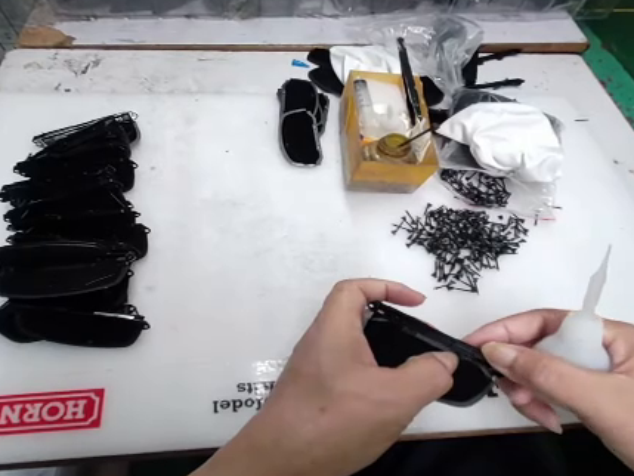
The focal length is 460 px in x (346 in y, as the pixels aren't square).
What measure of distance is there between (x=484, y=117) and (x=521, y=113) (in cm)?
2.7

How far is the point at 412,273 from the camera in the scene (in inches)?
13.05

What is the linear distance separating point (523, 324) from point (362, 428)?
4.22 inches

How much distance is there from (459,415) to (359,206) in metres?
0.199

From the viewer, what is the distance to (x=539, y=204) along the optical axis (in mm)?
376

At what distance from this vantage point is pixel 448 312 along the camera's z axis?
0.319 metres

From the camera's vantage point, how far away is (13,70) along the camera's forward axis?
1.358ft

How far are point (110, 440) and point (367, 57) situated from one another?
0.444 metres

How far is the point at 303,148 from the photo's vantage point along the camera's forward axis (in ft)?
1.250

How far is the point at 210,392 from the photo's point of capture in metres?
0.274

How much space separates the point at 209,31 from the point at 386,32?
18.6cm

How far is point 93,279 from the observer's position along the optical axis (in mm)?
271

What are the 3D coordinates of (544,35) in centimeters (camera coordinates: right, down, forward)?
(24.8, -29.4, 50.0)

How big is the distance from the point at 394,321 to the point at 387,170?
155 millimetres

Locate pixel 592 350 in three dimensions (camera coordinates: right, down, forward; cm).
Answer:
(12.1, 6.5, 20.9)

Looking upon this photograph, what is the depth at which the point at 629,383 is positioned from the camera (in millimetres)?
200

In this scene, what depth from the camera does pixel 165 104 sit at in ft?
1.327

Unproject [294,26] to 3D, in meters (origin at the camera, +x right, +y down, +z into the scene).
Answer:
(-0.024, -0.306, 0.486)
